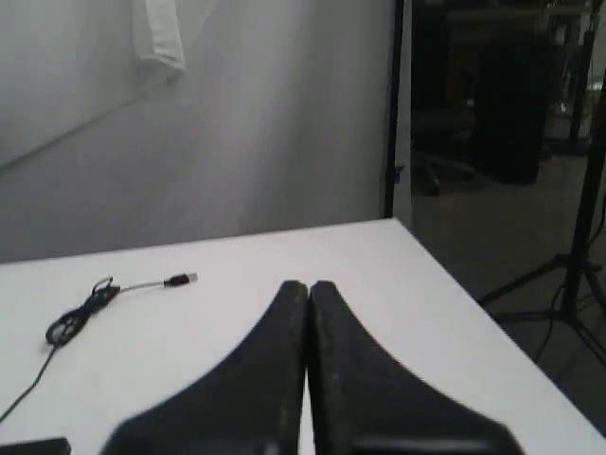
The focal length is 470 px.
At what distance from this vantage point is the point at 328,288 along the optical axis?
0.366ft

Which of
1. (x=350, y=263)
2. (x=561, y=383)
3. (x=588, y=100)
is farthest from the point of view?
(x=588, y=100)

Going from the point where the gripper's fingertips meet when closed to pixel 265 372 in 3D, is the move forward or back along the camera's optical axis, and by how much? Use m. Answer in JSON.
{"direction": "back", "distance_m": 0.047}

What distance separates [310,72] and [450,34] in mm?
2497

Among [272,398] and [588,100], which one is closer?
[272,398]

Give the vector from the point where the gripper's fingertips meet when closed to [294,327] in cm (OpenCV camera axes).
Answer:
(-0.3, -1.1, -3.0)

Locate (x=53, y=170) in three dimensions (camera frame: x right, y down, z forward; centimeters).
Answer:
(-51.4, -7.8, 97.3)

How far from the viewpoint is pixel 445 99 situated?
3325mm

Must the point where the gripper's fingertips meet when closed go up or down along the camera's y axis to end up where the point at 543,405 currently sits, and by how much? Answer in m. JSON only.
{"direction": "down", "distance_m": 0.124}

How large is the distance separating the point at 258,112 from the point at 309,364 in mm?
982

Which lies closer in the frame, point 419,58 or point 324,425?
point 324,425

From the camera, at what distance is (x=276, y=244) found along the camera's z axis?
670mm

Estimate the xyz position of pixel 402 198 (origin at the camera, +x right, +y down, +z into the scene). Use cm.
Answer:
(26.3, -2.5, 121.7)

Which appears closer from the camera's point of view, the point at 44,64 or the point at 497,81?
the point at 44,64

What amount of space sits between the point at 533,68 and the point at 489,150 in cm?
56.3

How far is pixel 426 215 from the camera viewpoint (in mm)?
2673

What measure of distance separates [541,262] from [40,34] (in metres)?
2.098

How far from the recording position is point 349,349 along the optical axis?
0.266 ft

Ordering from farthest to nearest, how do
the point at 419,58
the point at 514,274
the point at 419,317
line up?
1. the point at 419,58
2. the point at 514,274
3. the point at 419,317

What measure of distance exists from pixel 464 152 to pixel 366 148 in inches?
95.33

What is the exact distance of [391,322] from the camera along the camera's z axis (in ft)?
1.597

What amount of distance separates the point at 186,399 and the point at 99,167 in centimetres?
102.5

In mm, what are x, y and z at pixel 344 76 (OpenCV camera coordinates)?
(96, -302, 1071)

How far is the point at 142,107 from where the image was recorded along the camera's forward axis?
97.8 centimetres

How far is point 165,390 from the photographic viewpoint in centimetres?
41.1

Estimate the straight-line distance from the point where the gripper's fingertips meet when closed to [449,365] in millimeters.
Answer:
349

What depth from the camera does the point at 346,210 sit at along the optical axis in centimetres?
118.1
